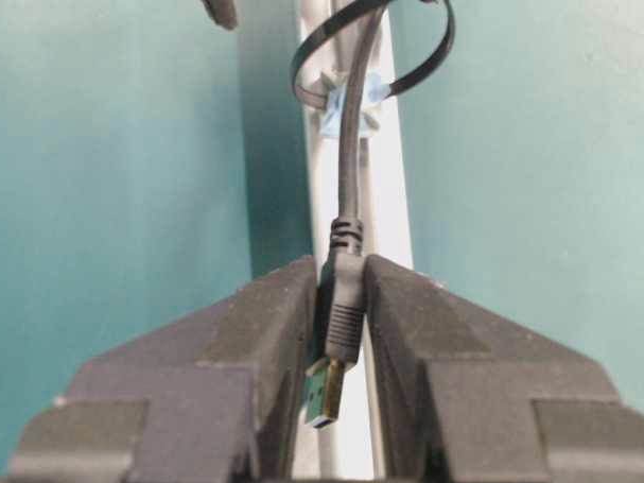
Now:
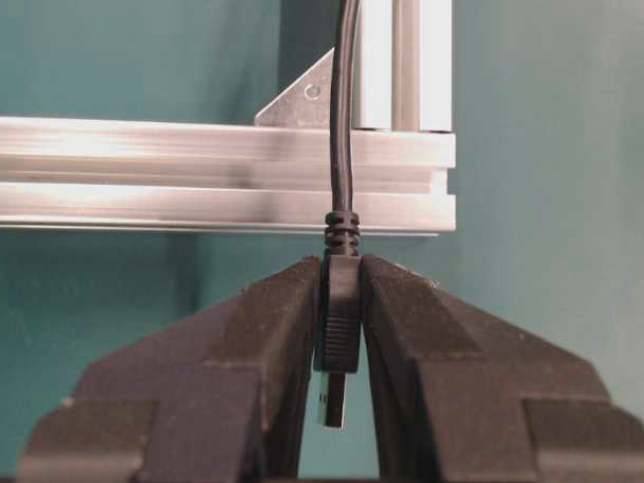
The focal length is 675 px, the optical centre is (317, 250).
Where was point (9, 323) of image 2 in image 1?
out of view
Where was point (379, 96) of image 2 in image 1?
[357, 454]
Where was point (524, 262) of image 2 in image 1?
out of view
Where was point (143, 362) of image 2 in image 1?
on the gripper
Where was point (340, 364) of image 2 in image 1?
moved
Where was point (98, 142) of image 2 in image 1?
out of view
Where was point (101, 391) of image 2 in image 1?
on the gripper
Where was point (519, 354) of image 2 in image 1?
on the gripper
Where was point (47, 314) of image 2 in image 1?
out of view
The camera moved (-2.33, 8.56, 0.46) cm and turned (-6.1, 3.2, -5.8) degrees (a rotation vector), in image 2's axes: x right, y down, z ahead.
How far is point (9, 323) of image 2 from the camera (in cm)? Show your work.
In image 1: out of view, so can't triangulate
Depth by eye ≈ 20.9 cm
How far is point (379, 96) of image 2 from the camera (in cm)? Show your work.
In image 1: (357, 454)
Lens distortion: small
Without the rotation = (357, 454) rotated by (6.1, -3.2, 5.8) degrees = (302, 379)
Shift in y = 379 - 96 = 283 px
Pixels from centre = 379 - 250 = 129 px
Depth = (focal length · move down - pixels from centre · move ahead) / shift = (675 · 8.56 - 129 · 0.46) / 283 = (5778 - 59.34) / 283 = 5718.66 / 283 = 20.2 cm
